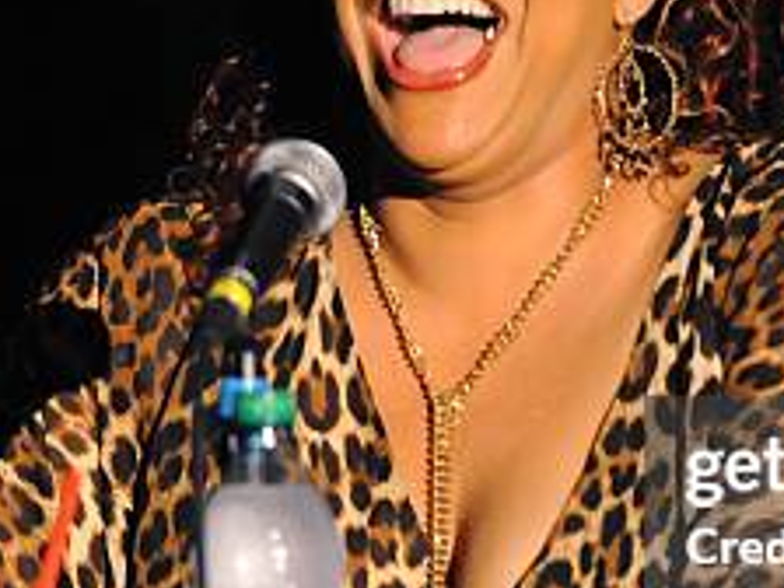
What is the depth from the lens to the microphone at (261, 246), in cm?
431.6
